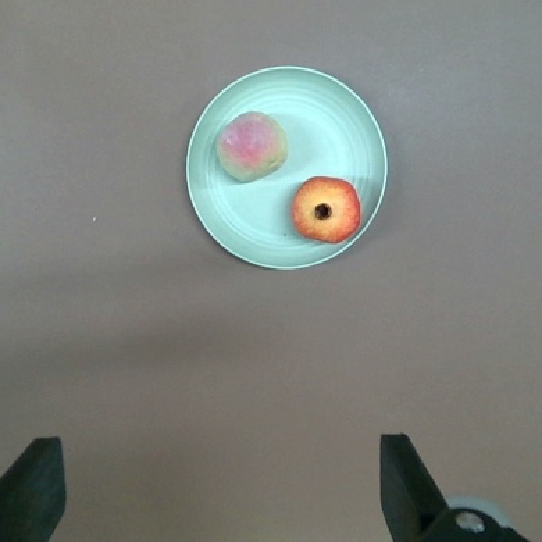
Question: If you rescaled a life-size picture of the green plate at (x=335, y=139) to the real size of the fuzzy pink fruit at (x=252, y=143), would it get bigger?
Answer: no

Question: Photographed from the same distance, which would take up more pixels in the image, the green plate at (x=335, y=139) or the peach-like fruit at (x=327, y=202)?
Answer: the green plate

